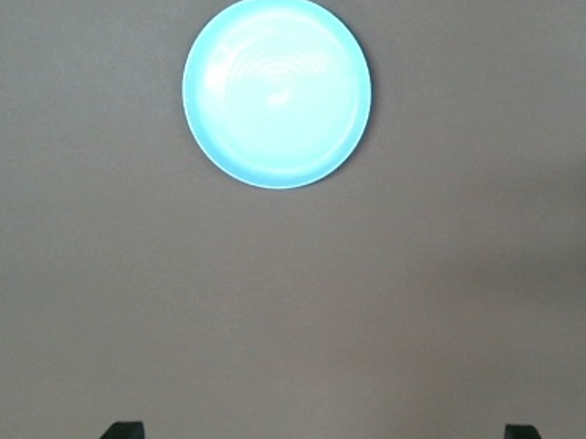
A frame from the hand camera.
From the look of it, the brown table at pixel [484, 254] is 0.609 meters from the camera.
The camera is separated from pixel [448, 94] by 0.586 meters.
In camera coordinates, pixel [253, 0] has a depth of 0.586 meters.
Along the camera's viewing axis, pixel [290, 289] is 0.650 meters out.
The z-distance from the camera to pixel [437, 377] is 0.641 meters.
Relative to the camera, pixel [553, 330] sits at a depth of 0.611 meters.
Pixel [511, 66] appears at a camera distance of 0.571 meters.
